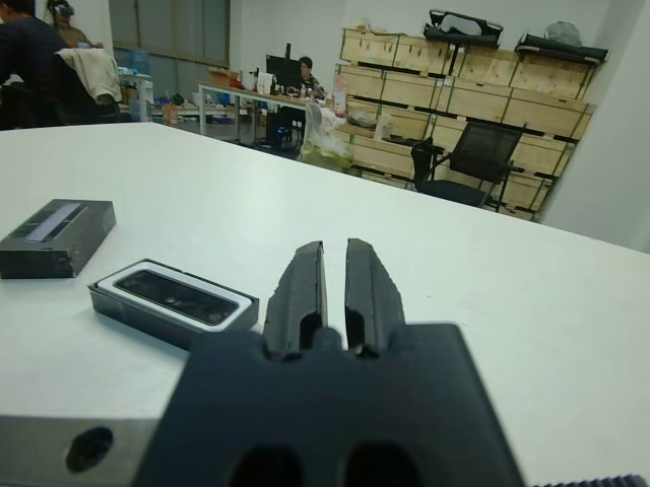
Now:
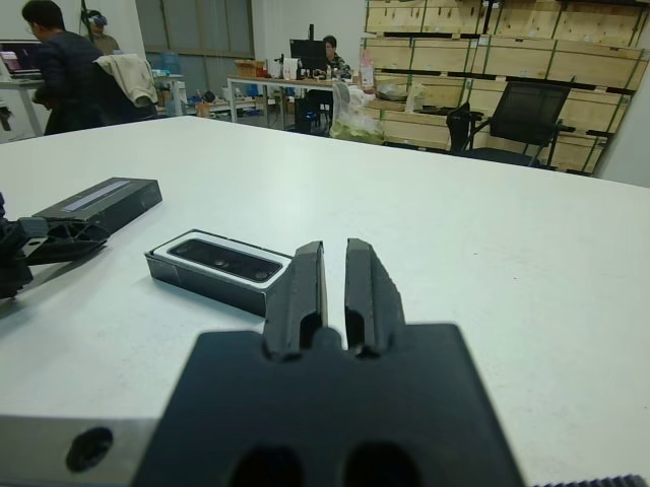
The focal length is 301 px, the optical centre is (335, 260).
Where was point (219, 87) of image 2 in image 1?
[190, 92]
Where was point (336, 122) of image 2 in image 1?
[307, 141]
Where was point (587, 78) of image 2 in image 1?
[537, 125]
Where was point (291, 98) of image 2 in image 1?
[264, 111]
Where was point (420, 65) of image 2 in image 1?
[390, 97]
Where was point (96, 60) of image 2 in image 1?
[59, 52]
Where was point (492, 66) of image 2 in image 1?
[454, 106]
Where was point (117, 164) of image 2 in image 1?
[69, 174]
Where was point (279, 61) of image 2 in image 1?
[254, 74]
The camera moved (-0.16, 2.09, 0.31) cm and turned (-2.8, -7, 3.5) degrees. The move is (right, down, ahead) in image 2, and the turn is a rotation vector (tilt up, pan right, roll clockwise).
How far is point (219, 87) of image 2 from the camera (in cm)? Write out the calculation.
Match in image 1: (190, 92)
Lens distortion: small
With the camera's turn undone = (190, 92) rotated by (2.8, 7, -3.5) degrees = (220, 89)
Parallax in y = 89 - 87 = 2 px, too small to triangulate
Estimated depth ≈ 422.2 cm
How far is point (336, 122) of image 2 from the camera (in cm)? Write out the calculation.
Match in image 1: (307, 141)
Lens distortion: small
With the camera's turn undone = (307, 141) rotated by (2.8, 7, -3.5) degrees = (336, 125)
Parallax in y = 125 - 122 = 3 px, too small to triangulate
Estimated depth ≈ 254.8 cm
